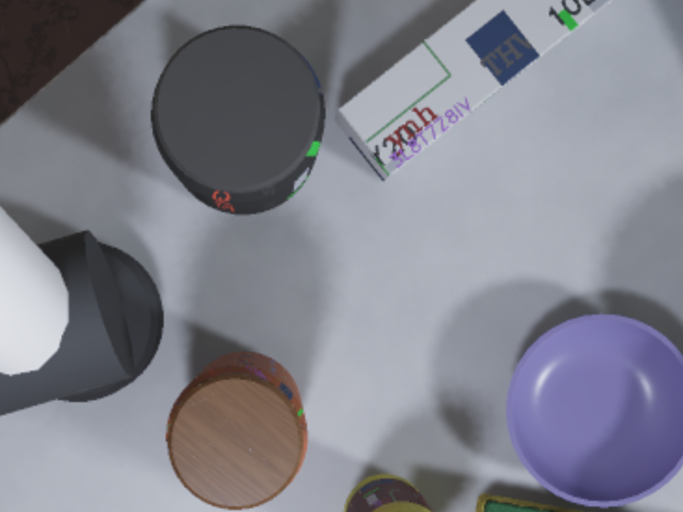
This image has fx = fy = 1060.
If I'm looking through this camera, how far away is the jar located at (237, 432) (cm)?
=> 46.4
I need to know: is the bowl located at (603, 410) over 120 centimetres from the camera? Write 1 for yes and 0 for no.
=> 0
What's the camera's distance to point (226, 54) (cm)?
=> 50.7
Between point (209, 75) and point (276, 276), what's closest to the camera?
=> point (209, 75)
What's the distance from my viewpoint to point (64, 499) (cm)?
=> 60.4
